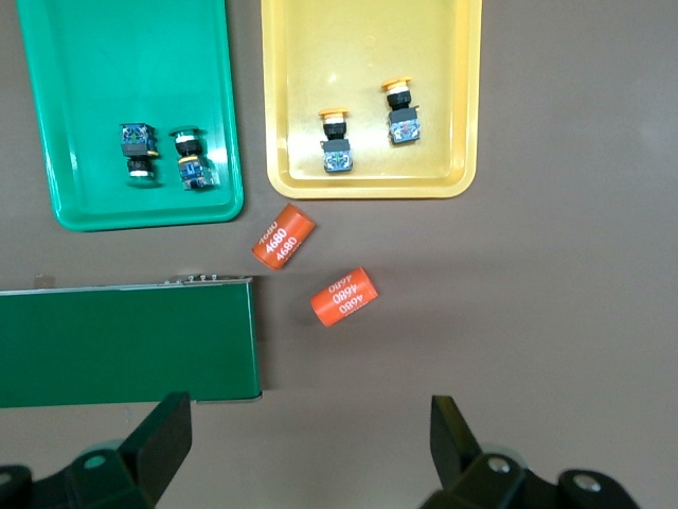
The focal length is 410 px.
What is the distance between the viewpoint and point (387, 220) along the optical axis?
552 millimetres

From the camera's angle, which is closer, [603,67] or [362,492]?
[603,67]

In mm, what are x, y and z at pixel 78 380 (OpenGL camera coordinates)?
(-332, -157, -514)

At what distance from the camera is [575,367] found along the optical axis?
578 mm

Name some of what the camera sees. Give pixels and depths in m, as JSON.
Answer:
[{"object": "green tray", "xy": [105, 53], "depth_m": 0.525}, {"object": "yellow tray", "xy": [370, 41], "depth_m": 0.519}, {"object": "long dark green conveyor belt", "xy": [127, 339], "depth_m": 0.508}]

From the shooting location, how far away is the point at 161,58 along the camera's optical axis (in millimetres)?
525

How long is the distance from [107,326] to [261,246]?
0.698ft

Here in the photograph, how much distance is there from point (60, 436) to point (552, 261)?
2.466 ft

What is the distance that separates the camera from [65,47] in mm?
525

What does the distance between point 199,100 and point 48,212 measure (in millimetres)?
261

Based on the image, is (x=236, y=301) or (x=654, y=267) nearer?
(x=236, y=301)

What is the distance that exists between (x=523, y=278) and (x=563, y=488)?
0.506 meters

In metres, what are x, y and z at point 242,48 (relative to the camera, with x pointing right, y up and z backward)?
(-0.128, 0.266, -0.522)

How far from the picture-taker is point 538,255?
0.556 meters

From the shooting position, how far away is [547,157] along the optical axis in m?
0.537

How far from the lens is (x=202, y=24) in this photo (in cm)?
51.8

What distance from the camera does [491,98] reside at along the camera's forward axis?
527 millimetres
